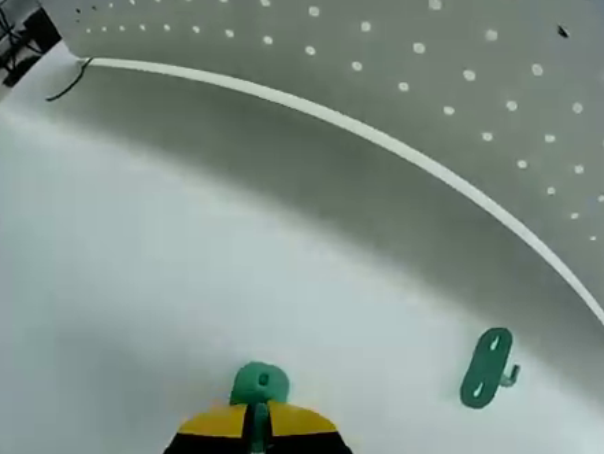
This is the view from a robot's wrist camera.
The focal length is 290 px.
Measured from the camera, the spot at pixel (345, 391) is 120 millimetres away.
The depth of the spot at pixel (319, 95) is 165 millimetres.
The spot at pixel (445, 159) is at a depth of 158 millimetres.
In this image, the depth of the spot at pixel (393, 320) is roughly 135 millimetres.
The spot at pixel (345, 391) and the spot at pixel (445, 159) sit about 141 millimetres from each other.
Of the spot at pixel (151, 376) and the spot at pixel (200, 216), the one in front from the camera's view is the spot at pixel (151, 376).
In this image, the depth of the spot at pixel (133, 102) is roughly 183 millimetres.
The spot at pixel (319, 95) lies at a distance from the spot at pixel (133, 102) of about 140 millimetres.
